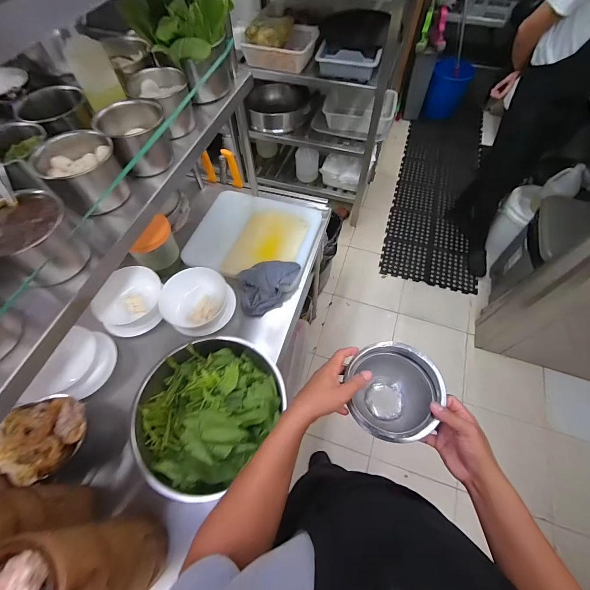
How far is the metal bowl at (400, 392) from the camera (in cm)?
57.5
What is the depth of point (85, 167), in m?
0.490
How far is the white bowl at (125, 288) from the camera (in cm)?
89.5
